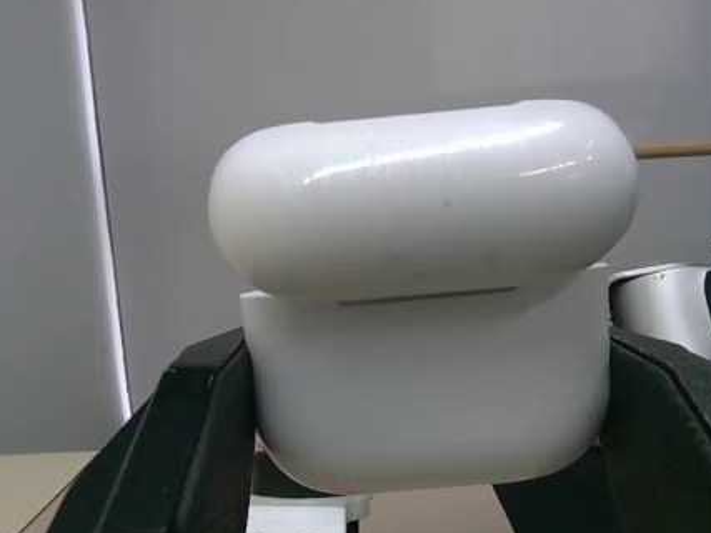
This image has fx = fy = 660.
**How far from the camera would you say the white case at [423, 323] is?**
About 8.6 centimeters from the camera.

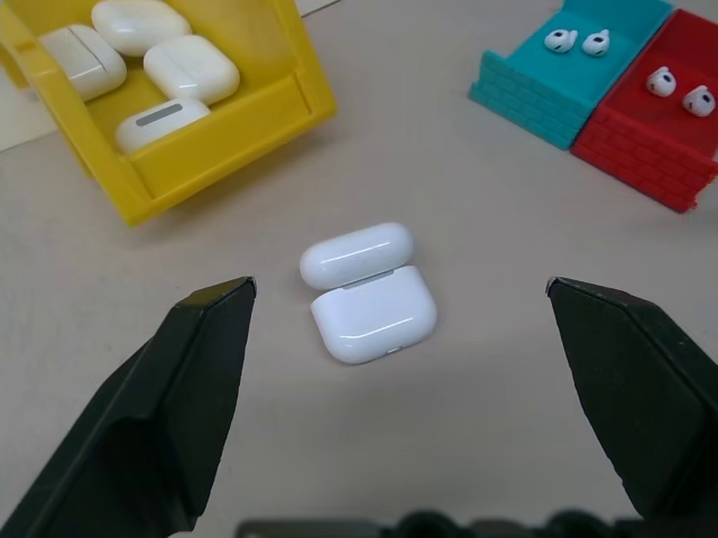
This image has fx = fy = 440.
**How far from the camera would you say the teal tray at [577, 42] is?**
About 32.0 centimeters from the camera.

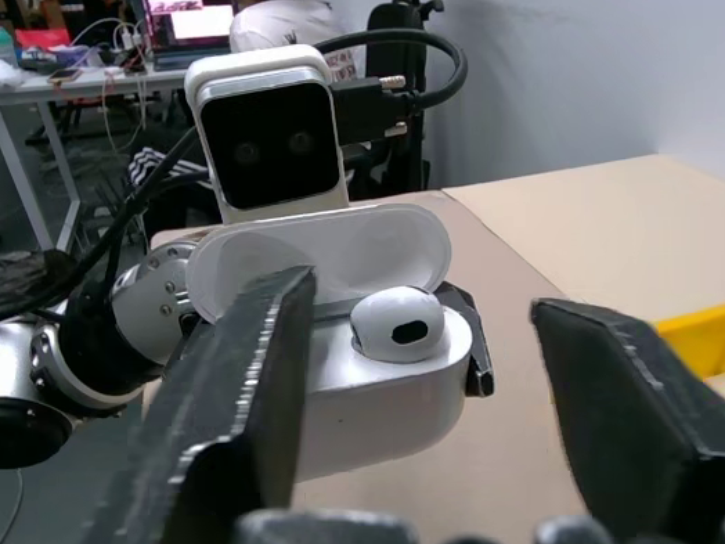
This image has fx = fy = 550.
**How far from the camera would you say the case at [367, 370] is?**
About 11.3 centimeters from the camera.

